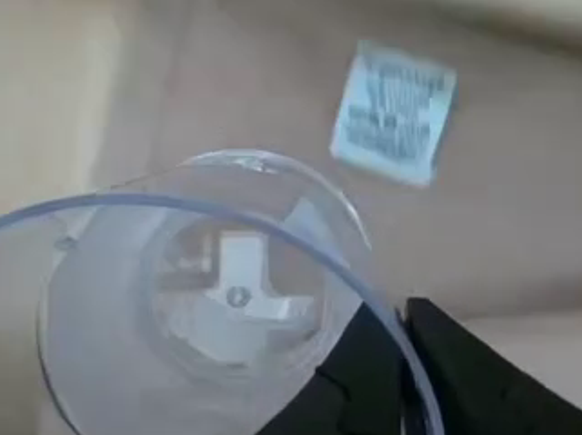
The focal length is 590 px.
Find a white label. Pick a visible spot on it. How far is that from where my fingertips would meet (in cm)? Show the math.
Where the fingertips would meet: pixel (401, 329), depth ~ 11.0 cm
White label: pixel (394, 111), depth ~ 14.6 cm
Forward = object depth - fingertip depth = 14.6 - 11.0 = 3.6 cm
Right of the fingertips ~ 0.2 cm
Down from the fingertips ~ -4.8 cm
Straight-line distance = sqrt(forward**2 + right**2 + down**2) = sqrt(3.6**2 + 0.2**2 + (-4.8)**2) = 6.0 cm
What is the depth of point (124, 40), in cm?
14.7
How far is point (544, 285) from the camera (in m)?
0.150
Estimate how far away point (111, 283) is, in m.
0.138
